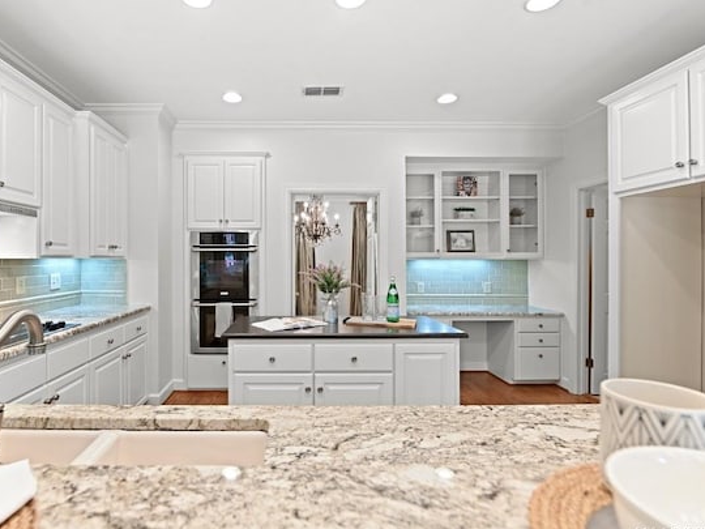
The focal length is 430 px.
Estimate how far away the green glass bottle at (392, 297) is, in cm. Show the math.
Endpoints: (392, 277), (393, 322)
True size ≈ 31.7 cm
Size in pixels = sqrt((393 - 392)^2 + (322 - 277)^2) = 45 px
Depth = focal length * true size / size in pixels = 430 * 31.7 / 45 = 302.9 cm
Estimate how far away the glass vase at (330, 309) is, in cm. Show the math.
Endpoints: (330, 293), (330, 325)
True size ≈ 23.2 cm
Size in pixels = 325 - 293 = 32 px
Depth = focal length * true size / size in pixels = 430 * 23.2 / 32 = 311.8 cm
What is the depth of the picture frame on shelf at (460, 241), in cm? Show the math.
Endpoints: (446, 241), (475, 241)
True size ≈ 32.6 cm
Size in pixels = 475 - 446 = 29 px
Depth = focal length * true size / size in pixels = 430 * 32.6 / 29 = 483.4 cm
